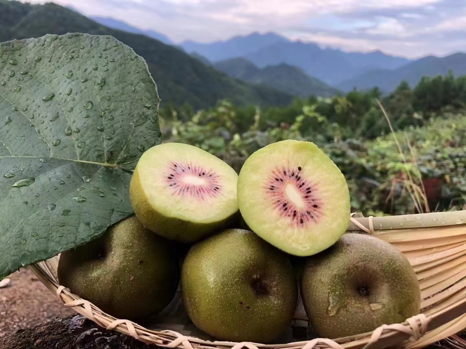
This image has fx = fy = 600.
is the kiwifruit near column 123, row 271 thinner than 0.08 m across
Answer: Yes
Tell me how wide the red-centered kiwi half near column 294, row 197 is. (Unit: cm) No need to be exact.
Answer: 5 cm
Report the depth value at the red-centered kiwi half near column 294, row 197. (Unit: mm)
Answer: 241 mm
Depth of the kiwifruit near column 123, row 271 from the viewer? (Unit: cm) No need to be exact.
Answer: 24 cm
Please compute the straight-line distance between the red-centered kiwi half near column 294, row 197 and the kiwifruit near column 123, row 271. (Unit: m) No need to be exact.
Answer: 0.08 m
